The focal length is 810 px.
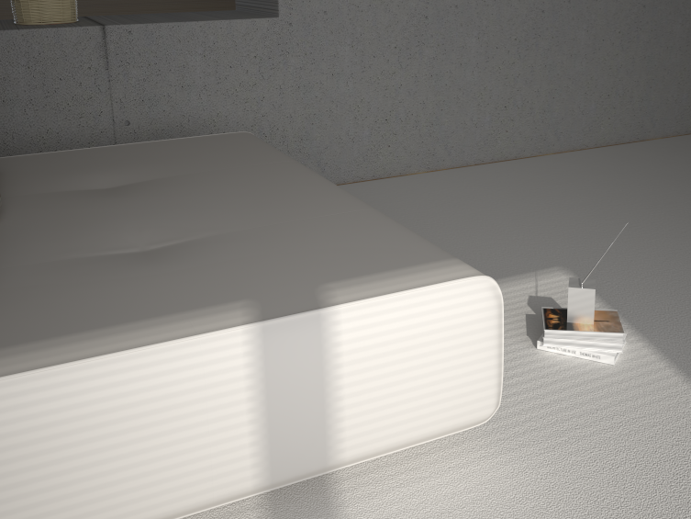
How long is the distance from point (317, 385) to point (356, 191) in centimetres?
287

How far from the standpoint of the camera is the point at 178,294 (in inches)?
81.2

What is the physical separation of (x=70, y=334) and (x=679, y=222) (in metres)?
3.18

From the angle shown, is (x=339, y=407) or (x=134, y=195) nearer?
(x=339, y=407)

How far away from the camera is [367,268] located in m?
2.18

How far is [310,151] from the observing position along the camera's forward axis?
4.77 m

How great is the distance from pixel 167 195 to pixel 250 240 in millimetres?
619

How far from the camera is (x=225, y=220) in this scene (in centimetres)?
261

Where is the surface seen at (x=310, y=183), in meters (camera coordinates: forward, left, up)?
(3.00, 0.13, 0.28)

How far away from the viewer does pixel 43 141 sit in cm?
418

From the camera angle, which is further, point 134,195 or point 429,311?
point 134,195

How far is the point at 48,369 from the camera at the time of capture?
1726mm

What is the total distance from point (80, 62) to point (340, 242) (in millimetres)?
2390

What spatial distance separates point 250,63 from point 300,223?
2.17 metres

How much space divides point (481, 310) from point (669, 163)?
3578mm

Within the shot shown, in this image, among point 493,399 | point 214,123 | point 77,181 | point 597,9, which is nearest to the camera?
point 493,399

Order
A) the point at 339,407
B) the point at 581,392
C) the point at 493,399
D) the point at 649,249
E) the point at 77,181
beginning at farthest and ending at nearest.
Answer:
the point at 649,249, the point at 77,181, the point at 581,392, the point at 493,399, the point at 339,407

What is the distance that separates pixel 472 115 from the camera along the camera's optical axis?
5.14 meters

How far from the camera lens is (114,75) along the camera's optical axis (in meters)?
4.20

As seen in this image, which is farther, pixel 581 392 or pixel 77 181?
pixel 77 181

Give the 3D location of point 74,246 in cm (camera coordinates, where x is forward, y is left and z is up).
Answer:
(244, 79, 4)

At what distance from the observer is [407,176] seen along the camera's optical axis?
5.03 metres

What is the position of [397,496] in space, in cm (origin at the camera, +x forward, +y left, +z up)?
(213, -13, -59)
